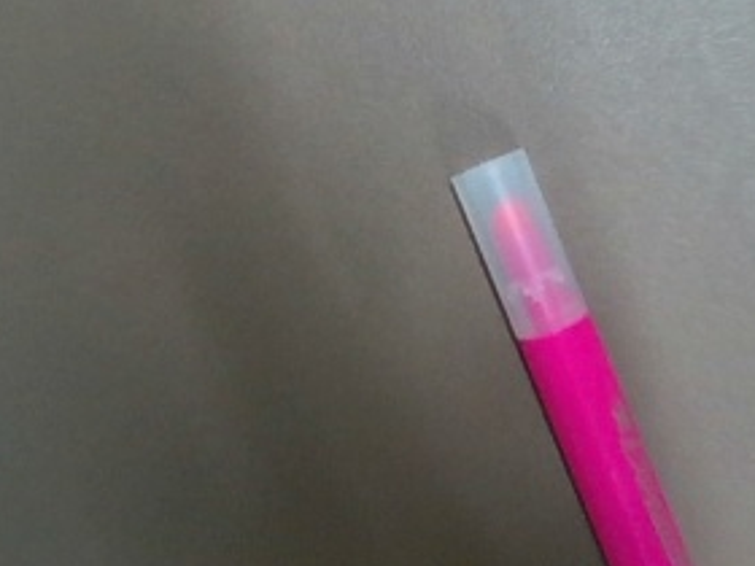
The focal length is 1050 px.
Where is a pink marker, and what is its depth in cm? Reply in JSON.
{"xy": [505, 206], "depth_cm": 20.7}
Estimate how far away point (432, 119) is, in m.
0.208
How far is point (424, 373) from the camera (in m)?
0.216
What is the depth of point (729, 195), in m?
0.199
